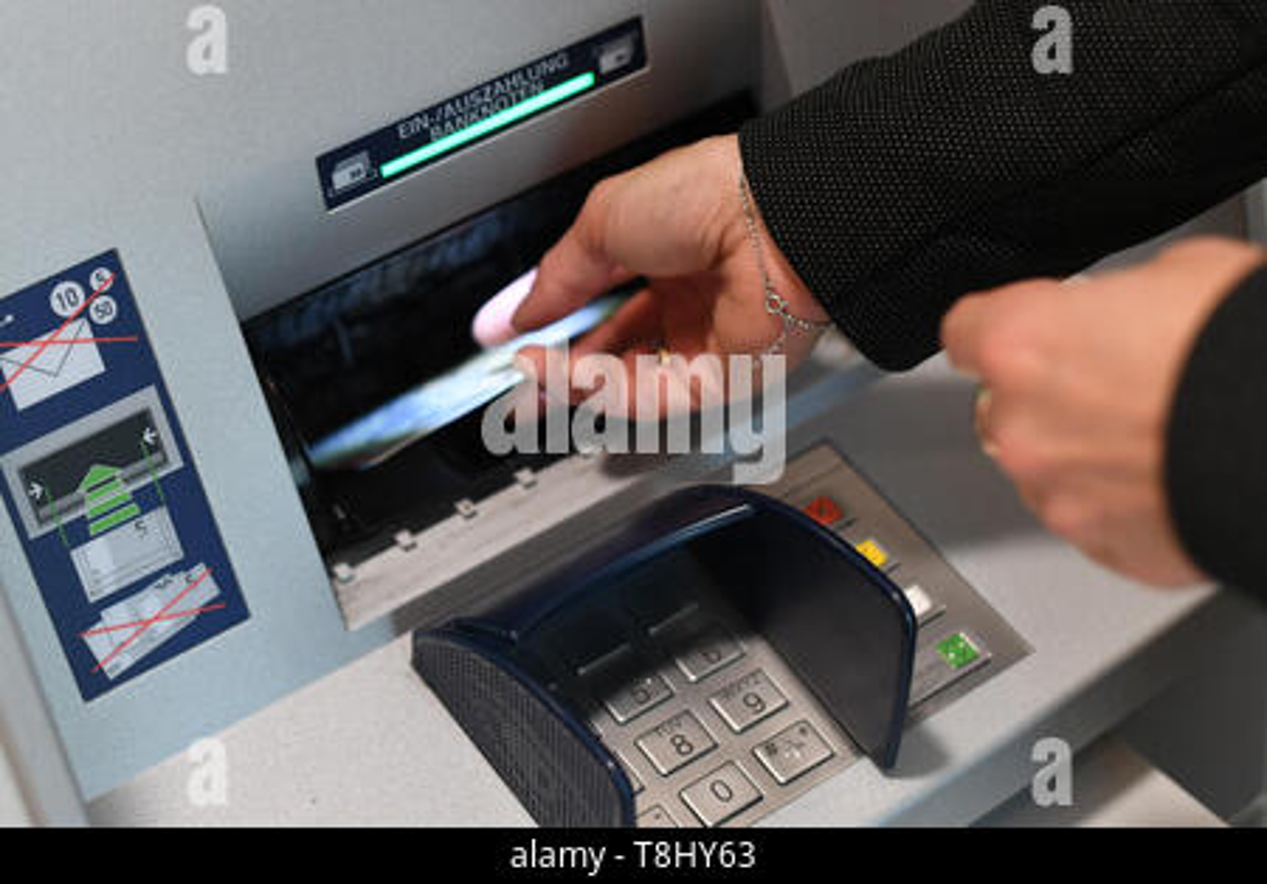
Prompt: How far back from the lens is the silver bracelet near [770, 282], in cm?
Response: 76.6 cm.

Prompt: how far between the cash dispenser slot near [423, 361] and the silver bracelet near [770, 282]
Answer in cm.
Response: 11.9 cm.

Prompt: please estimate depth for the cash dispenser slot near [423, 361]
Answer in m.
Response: 0.789 m.

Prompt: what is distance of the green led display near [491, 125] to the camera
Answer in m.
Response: 0.738 m.

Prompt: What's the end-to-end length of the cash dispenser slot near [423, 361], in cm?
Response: 19.6 cm.

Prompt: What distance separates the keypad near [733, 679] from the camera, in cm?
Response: 76.1 cm.

